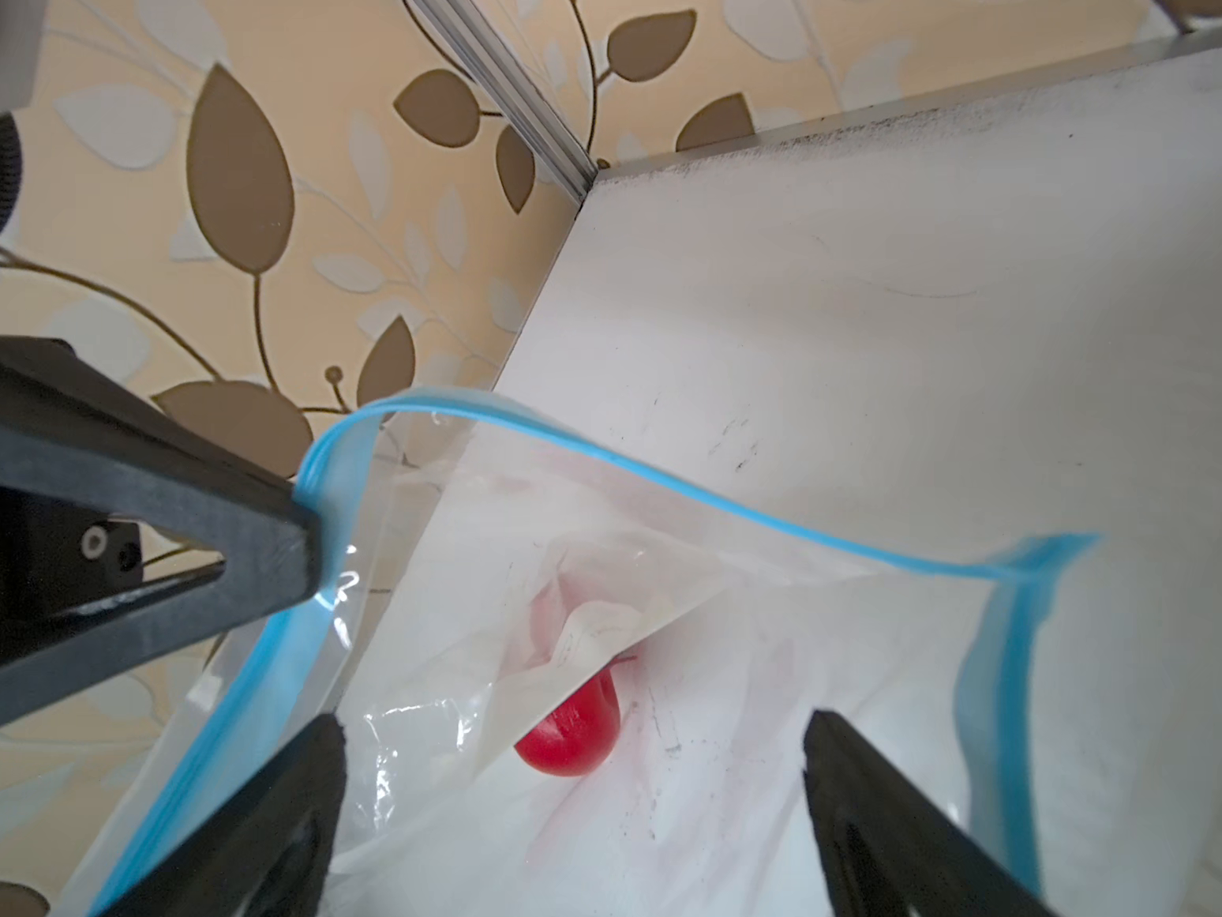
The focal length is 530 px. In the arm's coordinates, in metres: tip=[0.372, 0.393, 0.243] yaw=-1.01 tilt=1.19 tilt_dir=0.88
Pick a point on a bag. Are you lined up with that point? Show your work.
Bag: pixel (769, 637)
Going straight down, the gripper lands at: (876, 800)
Error right in the image ~ -0.033 m
Error up in the image ~ 0.075 m
Image right, in the arm's axes = (cos(yaw), sin(yaw)) = (cos(-1.01), sin(-1.01)) = (0.532, -0.847)
Image up, in the arm's axes = (-sin(yaw), cos(yaw)) = (0.847, 0.532)
Move = error right * image right + error up * image up = -0.033 * (0.532, -0.847) + 0.075 * (0.847, 0.532) = (0.046, 0.068) m
Target = tip + move = (0.372, 0.393) + (0.046, 0.068) = (0.418, 0.461) m
Length of the move = sqrt(0.046**2 + 0.068**2) = 0.082 m
Lined up (within 0.02 m)? 0.082 >= 0.02, so no
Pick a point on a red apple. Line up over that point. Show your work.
Red apple: pixel (574, 736)
Going straight down, the gripper lands at: (876, 800)
Error right in the image ~ -0.126 m
Error up in the image ~ 0.029 m
Image right, in the arm's axes = (cos(yaw), sin(yaw)) = (cos(-1.01), sin(-1.01)) = (0.532, -0.847)
Image up, in the arm's axes = (-sin(yaw), cos(yaw)) = (0.847, 0.532)
Move = error right * image right + error up * image up = -0.126 * (0.532, -0.847) + 0.029 * (0.847, 0.532) = (-0.042, 0.122) m
Target = tip + move = (0.372, 0.393) + (-0.042, 0.122) = (0.330, 0.515) m
Length of the move = sqrt((-0.042)**2 + 0.122**2) = 0.129 m
Lined up already (within 0.02 m)? 0.129 >= 0.02, so no
